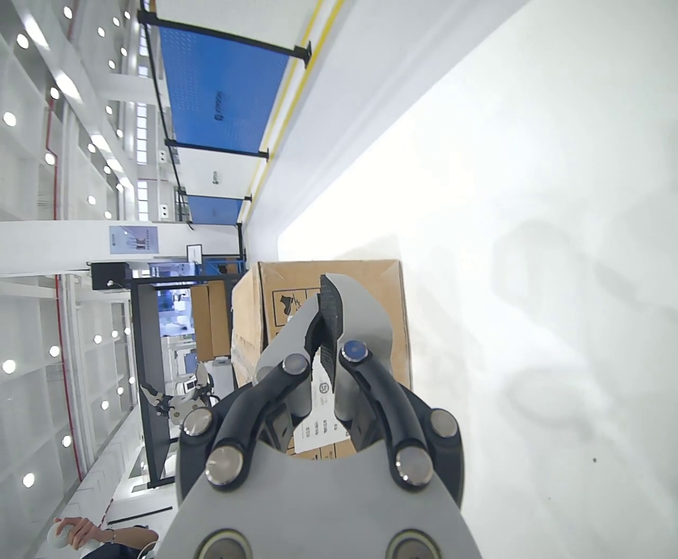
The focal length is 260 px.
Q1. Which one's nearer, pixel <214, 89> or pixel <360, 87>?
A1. Pixel <360, 87> is closest.

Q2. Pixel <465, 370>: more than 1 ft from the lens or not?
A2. no

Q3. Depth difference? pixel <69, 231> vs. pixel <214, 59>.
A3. Looks like 4.5 ft.

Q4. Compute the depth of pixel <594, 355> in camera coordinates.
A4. I'd estimate 0.4 ft.

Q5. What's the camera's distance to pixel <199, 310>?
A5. It's roughly 3.4 ft from the lens.

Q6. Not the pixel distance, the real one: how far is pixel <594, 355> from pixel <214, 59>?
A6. ~8.2 ft

